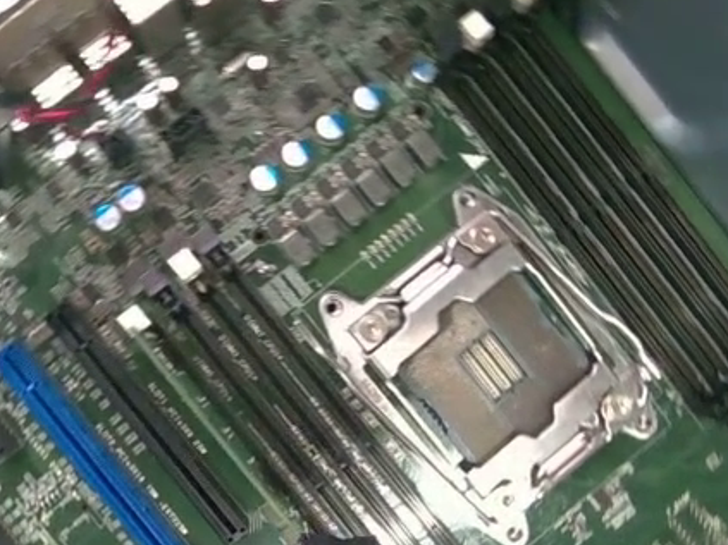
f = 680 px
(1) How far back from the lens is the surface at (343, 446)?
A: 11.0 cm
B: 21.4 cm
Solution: B
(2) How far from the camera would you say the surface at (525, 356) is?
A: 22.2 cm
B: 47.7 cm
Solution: A
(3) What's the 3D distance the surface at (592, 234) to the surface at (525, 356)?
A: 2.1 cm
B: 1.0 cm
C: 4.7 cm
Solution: C
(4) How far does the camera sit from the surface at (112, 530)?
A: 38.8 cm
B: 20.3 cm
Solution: B
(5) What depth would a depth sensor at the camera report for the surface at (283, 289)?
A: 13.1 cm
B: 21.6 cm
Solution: B
